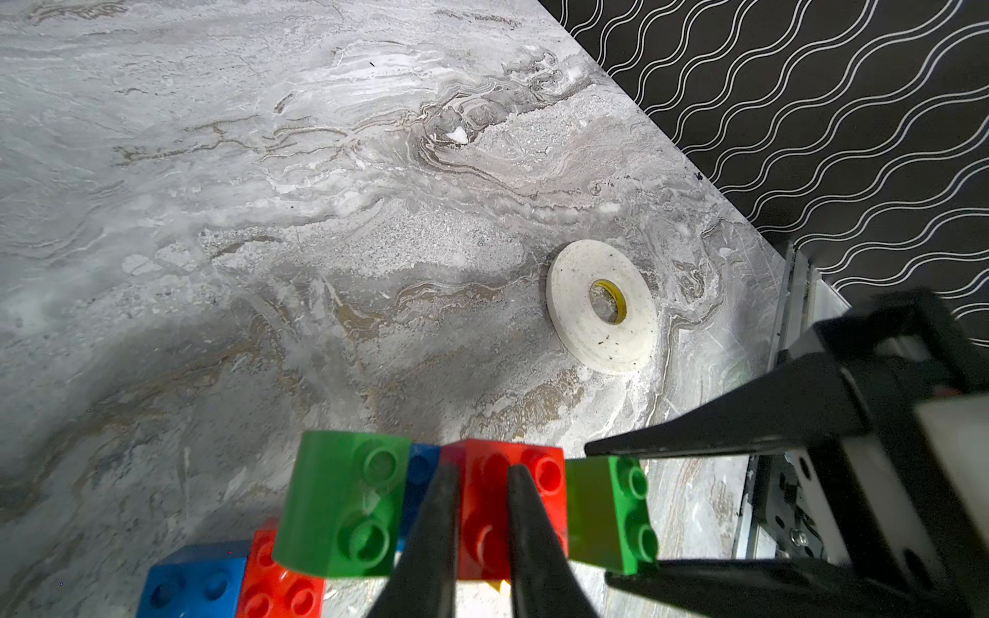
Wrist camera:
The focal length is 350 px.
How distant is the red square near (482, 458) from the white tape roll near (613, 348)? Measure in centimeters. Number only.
23.0
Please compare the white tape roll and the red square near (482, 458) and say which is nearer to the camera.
red square
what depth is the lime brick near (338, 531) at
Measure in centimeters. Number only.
8.6
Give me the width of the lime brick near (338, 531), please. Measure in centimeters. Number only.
3.2
